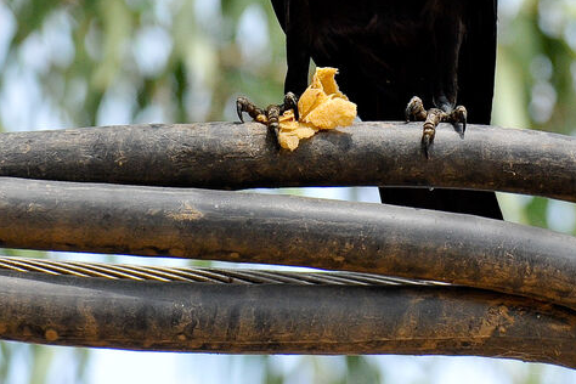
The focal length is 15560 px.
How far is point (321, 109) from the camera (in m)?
7.44
